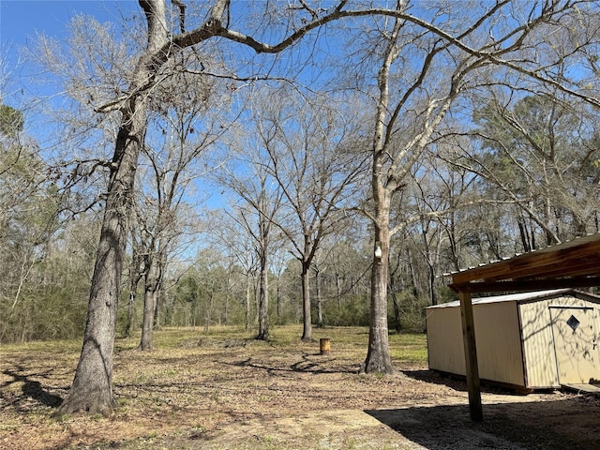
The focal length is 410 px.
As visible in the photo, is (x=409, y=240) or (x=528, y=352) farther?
(x=409, y=240)

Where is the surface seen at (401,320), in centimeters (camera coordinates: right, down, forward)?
(703, 657, 2861)

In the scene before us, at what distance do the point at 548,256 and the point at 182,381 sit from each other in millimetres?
7804

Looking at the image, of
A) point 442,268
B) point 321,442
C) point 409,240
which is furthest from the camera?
point 442,268

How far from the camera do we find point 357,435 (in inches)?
194

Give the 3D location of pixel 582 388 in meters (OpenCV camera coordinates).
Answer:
(5.13, 2.97, 7.52)

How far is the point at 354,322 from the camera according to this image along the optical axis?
36000mm

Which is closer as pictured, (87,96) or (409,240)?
(87,96)

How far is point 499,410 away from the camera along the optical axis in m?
6.36

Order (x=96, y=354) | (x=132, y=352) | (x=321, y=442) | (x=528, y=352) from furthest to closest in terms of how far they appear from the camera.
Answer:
1. (x=132, y=352)
2. (x=528, y=352)
3. (x=96, y=354)
4. (x=321, y=442)

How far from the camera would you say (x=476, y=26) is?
7.66 metres

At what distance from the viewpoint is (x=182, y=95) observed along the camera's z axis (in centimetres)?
584

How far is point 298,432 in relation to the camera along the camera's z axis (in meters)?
5.10

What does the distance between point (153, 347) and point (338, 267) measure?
2970 cm

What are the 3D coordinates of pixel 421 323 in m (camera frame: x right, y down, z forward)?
(8.05, 6.56, 27.47)

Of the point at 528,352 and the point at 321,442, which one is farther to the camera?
the point at 528,352

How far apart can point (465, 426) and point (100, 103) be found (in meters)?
6.24

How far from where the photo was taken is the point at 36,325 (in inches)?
830

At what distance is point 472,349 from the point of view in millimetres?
5723

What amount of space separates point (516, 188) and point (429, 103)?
398 inches

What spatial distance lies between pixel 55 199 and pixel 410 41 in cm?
794

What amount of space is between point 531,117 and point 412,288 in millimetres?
20274

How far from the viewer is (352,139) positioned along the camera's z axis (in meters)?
13.9
